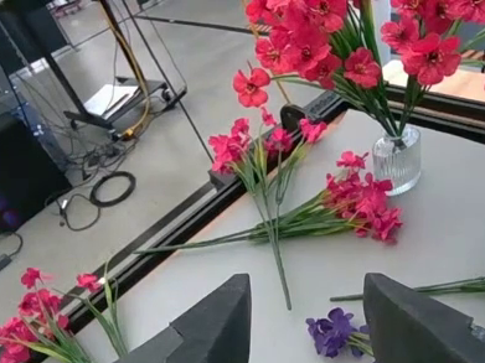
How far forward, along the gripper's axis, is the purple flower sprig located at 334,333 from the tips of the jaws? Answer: Along the tool axis, the purple flower sprig located at 334,333 sits beyond the tool tip by 23.4 cm.
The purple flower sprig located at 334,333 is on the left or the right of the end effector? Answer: In this image, the purple flower sprig located at 334,333 sits on the gripper's right.
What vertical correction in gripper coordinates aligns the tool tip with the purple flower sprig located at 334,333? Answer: The up/down move of the end effector in its own frame that lines it up with the purple flower sprig located at 334,333 is 17.5 cm down.
